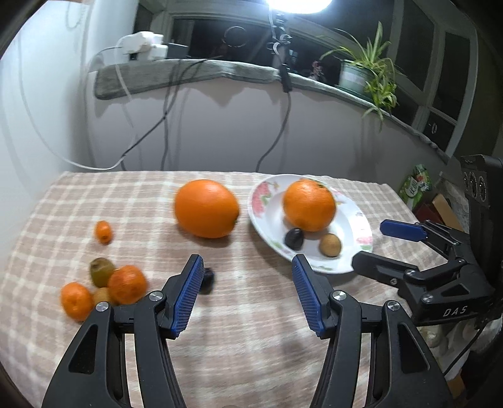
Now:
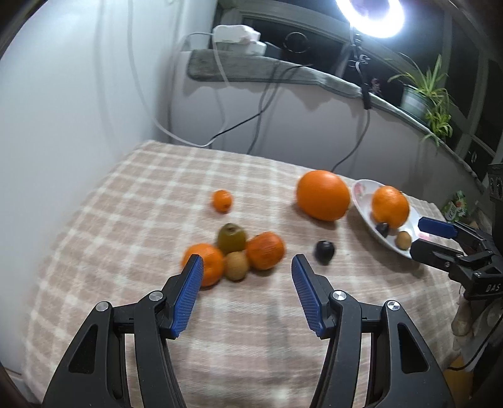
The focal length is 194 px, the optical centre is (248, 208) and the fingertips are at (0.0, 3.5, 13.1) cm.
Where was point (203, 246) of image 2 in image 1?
[72, 284]
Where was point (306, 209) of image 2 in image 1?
[186, 228]
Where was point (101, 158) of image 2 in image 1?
[19, 202]
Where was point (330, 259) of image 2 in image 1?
[211, 286]
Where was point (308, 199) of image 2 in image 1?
[185, 218]
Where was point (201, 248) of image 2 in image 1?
[69, 287]
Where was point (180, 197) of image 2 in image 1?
[75, 232]
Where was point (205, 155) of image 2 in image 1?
[105, 180]
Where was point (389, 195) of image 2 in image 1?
[300, 193]
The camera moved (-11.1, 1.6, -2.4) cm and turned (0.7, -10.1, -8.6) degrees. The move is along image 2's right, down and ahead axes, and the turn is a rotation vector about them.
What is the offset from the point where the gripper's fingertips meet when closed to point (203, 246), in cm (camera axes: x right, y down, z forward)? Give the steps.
Same point in image 1: (72, 284)
Lens distortion: too large to triangulate
Depth by eye ≈ 15.9 cm
Right of the camera = (x − centre x) × depth ÷ focal length = (203 − 248) × 15.9 ÷ 194 = -3.7 cm
Down from the camera = (y − centre y) × depth ÷ focal length = (246 − 208) × 15.9 ÷ 194 = 3.1 cm
From the fingertips = (right, down, depth) − fingertips = (-3.7, 3.1, 15.9) − (0.0, 3.5, 13.1) = (-3.7, -0.4, 2.8) cm
Between the fingers? no
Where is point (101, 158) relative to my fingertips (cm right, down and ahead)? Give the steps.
Same point in image 1: (19, 202)
Lens distortion: too large to triangulate
Depth by eye ≈ 22.7 cm
Right of the camera ≈ -22.5 cm
Down from the camera ≈ -7.6 cm
From the fingertips = (right, down, depth) − fingertips = (-22.5, -7.6, 22.7) − (0.0, 3.5, 13.1) = (-22.5, -11.1, 9.6) cm
Between the fingers? no
